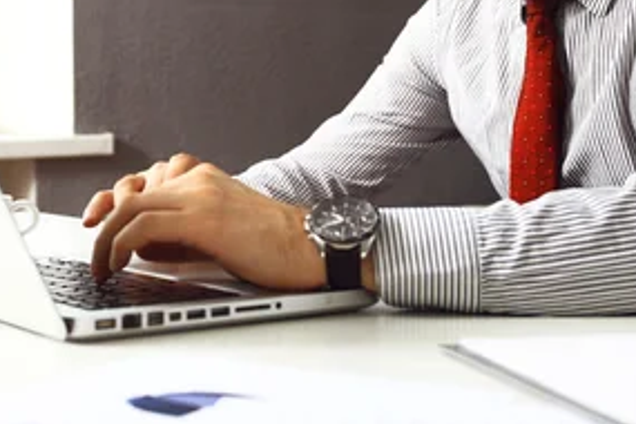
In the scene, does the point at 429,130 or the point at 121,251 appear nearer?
the point at 121,251

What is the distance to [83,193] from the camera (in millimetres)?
2284

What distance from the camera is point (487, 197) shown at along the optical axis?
302 centimetres

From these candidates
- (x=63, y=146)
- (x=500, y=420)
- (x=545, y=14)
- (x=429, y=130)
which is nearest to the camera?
(x=500, y=420)

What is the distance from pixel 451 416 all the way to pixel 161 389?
153 mm

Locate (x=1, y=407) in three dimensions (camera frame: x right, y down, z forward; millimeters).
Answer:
(-155, 95, 589)

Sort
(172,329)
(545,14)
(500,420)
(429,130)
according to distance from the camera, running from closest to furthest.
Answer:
(500,420), (172,329), (545,14), (429,130)

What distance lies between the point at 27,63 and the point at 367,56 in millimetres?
785

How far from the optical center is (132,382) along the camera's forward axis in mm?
636

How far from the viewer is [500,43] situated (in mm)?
1459

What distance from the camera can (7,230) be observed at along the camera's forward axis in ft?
2.31

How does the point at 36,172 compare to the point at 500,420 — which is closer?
the point at 500,420

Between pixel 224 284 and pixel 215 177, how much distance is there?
9 cm

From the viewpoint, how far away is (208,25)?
2429 mm

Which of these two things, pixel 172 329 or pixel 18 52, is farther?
pixel 18 52

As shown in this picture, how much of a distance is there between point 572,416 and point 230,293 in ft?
1.15

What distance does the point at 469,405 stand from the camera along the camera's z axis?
1.96ft

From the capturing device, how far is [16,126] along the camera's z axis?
237 cm

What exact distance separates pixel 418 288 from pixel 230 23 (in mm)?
1664

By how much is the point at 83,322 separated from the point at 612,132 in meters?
0.72

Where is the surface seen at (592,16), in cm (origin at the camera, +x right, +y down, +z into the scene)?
(31, -22, 131)

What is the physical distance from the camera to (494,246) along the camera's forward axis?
0.89 m

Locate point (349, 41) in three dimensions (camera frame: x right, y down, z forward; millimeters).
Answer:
(71, -389, 2680)
